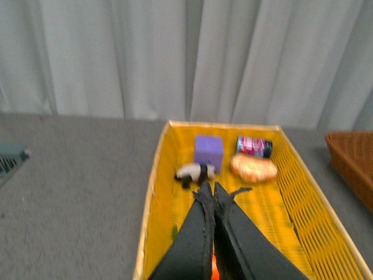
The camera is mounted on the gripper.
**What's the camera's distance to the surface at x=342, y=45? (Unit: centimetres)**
About 58.9 centimetres.

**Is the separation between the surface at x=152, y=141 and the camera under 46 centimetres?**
No

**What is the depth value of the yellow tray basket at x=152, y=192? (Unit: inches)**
That's 14.9 inches.

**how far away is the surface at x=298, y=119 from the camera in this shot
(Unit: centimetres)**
Depth: 71.2 centimetres.

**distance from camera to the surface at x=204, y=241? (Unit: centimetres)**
6.6 centimetres.

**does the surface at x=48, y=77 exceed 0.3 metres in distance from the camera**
Yes

